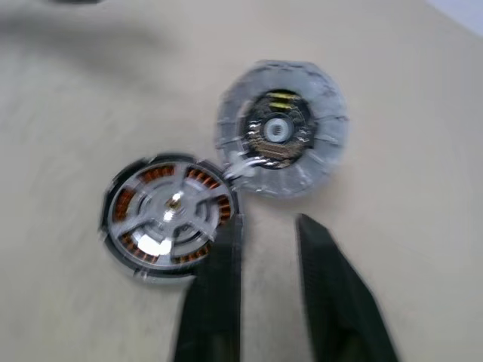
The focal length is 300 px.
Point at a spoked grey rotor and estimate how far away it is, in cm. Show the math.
Location: (284, 121)
Endpoints: (278, 197), (286, 62)
Span in the image = √((286 − 278)² + (197 − 62)²) = 135 px
Real span ≈ 7.3 cm
Depth = focal length × real span / span in the image = 300 × 7.3 / 135 = 16.2 cm
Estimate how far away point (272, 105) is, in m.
0.164
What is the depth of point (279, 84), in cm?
16.2
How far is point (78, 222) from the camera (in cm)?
16.0
